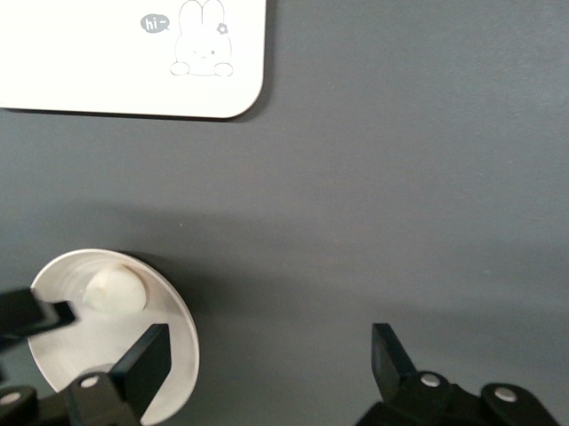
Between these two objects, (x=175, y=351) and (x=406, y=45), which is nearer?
(x=406, y=45)

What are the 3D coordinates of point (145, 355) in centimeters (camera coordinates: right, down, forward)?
(-5.3, 5.3, 12.8)

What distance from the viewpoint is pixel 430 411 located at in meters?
0.09

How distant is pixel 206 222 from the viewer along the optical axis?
1.093ft

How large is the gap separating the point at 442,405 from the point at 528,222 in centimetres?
24.9

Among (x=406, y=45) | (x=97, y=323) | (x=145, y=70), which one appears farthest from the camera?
(x=97, y=323)

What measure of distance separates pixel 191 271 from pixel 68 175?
0.16 m

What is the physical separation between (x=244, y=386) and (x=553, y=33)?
41.4cm

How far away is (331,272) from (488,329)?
14.8 centimetres

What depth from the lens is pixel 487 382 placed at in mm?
314

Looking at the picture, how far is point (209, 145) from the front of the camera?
0.32 meters

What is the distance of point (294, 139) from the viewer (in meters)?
0.30

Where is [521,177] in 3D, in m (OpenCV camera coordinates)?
(0.190, -0.030, 0.276)

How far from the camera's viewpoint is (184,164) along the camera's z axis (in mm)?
326

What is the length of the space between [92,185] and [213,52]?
0.596 ft

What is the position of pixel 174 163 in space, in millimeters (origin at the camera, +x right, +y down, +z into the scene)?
(-107, -48, 327)

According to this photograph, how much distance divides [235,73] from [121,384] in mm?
257

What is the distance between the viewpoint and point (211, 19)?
0.29 m

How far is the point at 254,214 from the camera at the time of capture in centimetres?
32.3

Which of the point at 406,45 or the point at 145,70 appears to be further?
the point at 145,70

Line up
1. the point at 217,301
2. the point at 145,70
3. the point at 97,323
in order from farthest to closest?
the point at 97,323 → the point at 217,301 → the point at 145,70

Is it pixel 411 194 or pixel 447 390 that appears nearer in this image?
pixel 447 390

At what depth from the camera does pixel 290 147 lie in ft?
1.00
